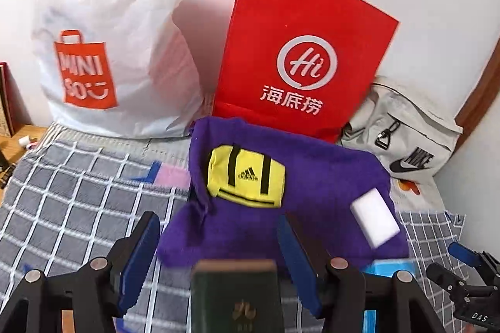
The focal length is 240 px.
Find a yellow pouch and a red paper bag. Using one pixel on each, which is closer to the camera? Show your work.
Yellow pouch: pixel (240, 176), depth ≈ 31.6 cm
Red paper bag: pixel (305, 47), depth ≈ 27.6 cm
Depths: 27.6 < 31.6
Closer: red paper bag
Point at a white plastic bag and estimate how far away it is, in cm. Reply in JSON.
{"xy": [117, 65], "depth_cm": 21.9}
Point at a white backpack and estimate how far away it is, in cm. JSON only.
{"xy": [398, 125], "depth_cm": 34.7}
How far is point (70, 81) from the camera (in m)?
0.241
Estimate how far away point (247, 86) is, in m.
0.337
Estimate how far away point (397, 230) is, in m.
0.269
